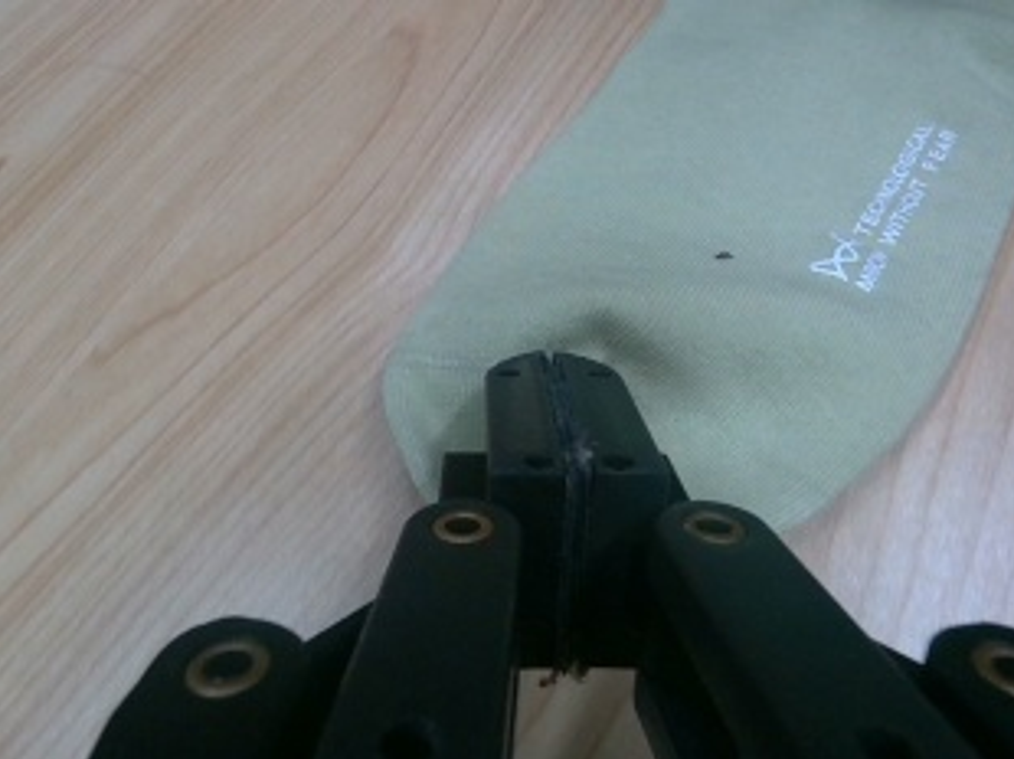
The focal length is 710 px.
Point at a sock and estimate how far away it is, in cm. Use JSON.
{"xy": [737, 243], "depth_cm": 10.8}
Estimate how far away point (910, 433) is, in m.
0.109
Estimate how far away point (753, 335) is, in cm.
9.8
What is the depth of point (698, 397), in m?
0.097
